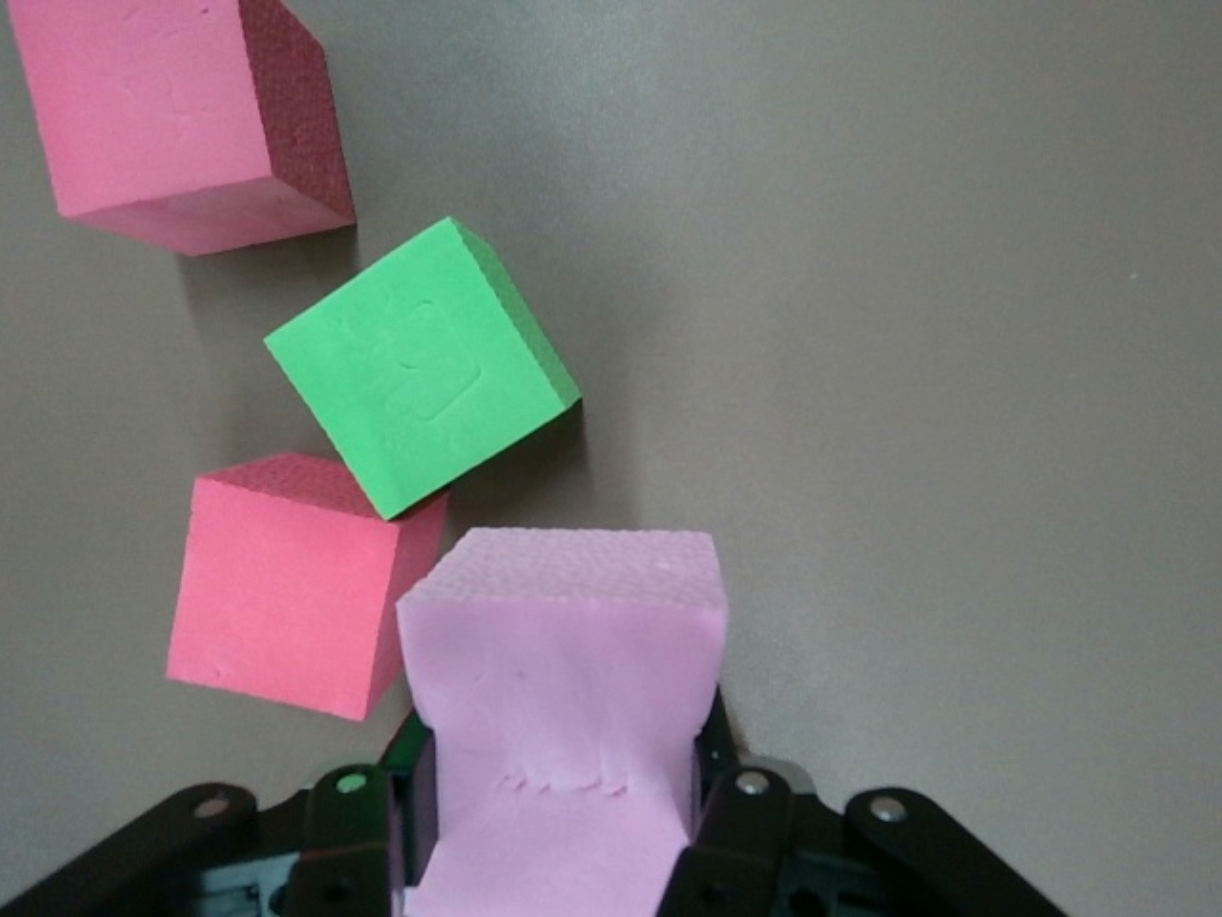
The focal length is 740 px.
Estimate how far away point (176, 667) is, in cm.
21.4
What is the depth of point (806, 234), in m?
0.25
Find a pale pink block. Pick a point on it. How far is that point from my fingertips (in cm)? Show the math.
Where the fingertips would meet: at (570, 746), depth ≈ 16.4 cm
Pale pink block: at (562, 650), depth ≈ 13.1 cm
Forward = object depth - fingertip depth = 13.1 - 16.4 = -3.3 cm
Right of the fingertips ≈ 0.1 cm
Down from the fingertips ≈ -3.0 cm
Distance = √(forward² + right² + down²) = √((-3.3)² + 0.1² + (-3.0)²) = 4.5 cm
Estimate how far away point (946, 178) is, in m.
0.25
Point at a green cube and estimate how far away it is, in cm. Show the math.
Position in the image: (426, 367)
Edges: (363, 273), (486, 457)
Size in pixels = √((486 - 363)² + (457 - 273)²) = 221 px
True size ≈ 5.9 cm
Distance = focal length · true size / size in pixels = 740 · 5.9 / 221 = 19.8 cm
